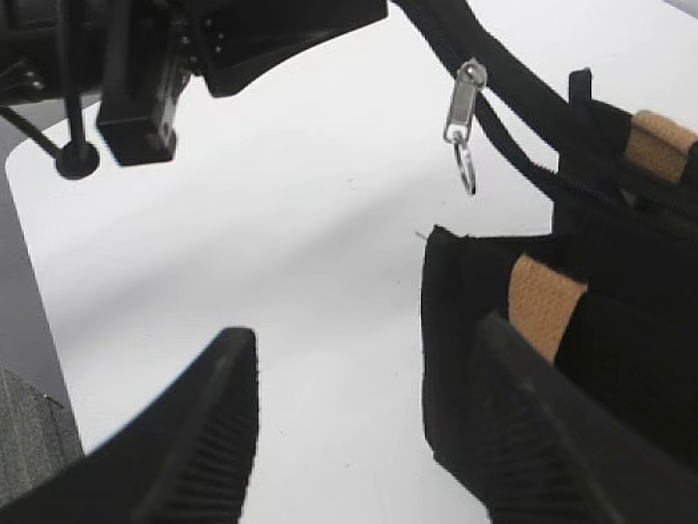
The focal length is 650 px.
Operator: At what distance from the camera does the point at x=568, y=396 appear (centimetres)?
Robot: 9
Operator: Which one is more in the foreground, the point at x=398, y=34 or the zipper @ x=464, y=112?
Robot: zipper @ x=464, y=112
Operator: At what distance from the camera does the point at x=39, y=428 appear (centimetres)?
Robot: 140
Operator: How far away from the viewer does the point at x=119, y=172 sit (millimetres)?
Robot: 593
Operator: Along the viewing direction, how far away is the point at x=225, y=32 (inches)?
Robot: 10
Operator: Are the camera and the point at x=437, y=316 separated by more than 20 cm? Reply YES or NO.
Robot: YES
